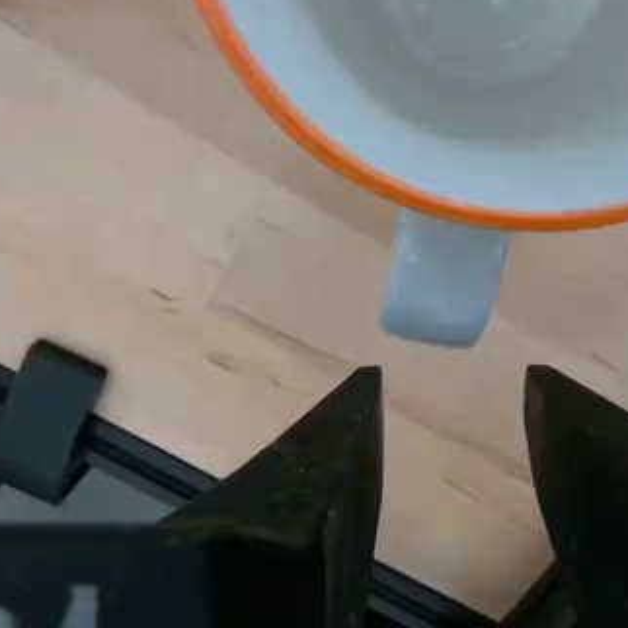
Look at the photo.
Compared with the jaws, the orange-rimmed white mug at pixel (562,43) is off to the right.
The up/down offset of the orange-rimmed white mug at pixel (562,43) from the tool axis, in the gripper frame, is 0.06 m up.
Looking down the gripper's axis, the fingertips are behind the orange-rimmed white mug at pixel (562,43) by 0.08 m.
